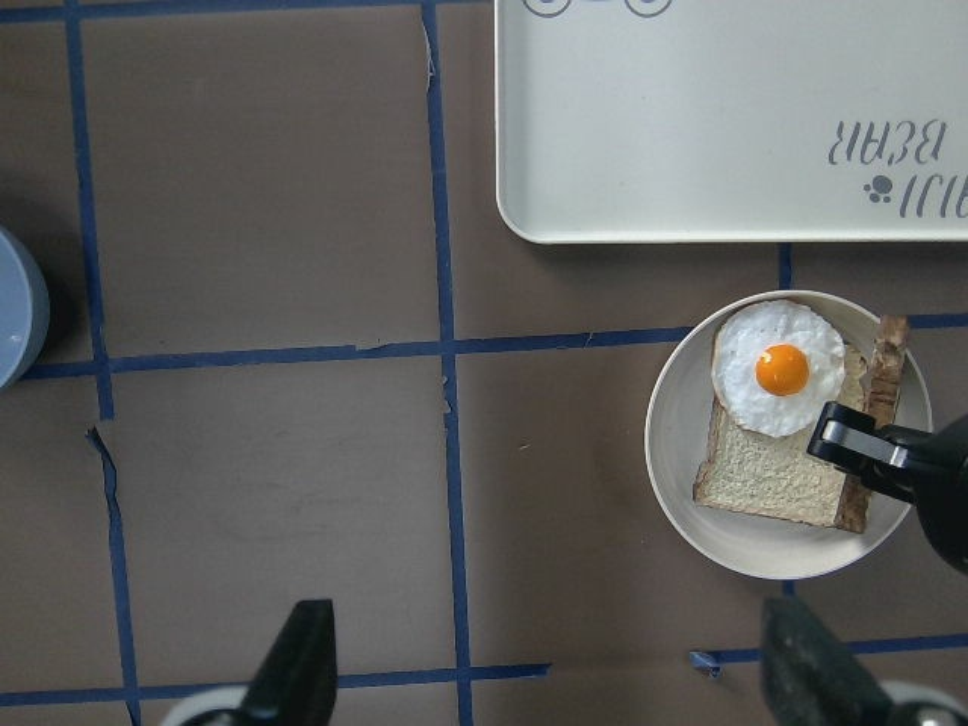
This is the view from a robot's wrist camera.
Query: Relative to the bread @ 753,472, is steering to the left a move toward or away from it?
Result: away from
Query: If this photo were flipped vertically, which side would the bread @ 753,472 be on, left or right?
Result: right
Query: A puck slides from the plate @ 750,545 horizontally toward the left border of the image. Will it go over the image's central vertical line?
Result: yes
